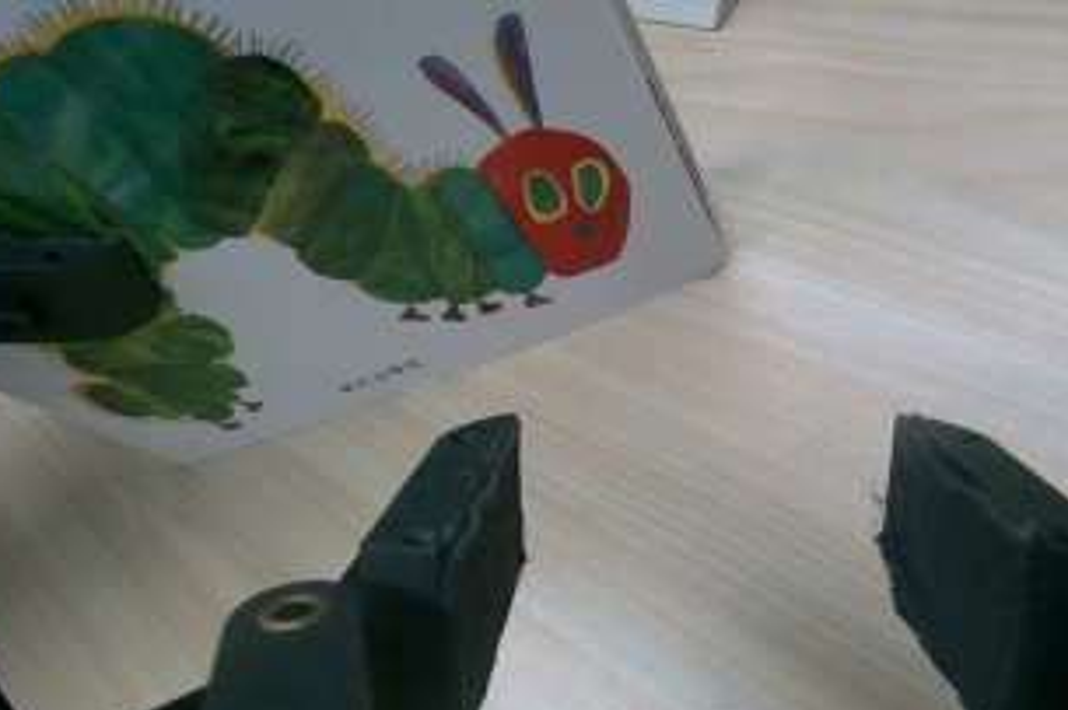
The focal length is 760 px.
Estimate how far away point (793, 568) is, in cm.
15.7
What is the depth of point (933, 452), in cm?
8.0
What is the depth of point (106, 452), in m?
0.255
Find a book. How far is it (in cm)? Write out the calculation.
Pixel: (390, 176)
Endpoints: (12, 230), (716, 230)
Apparent span = 716 − 12 = 704 px
Physical span ≈ 14.6 cm
Depth = focal length × physical span / apparent span = 760 × 14.6 / 704 = 15.8 cm
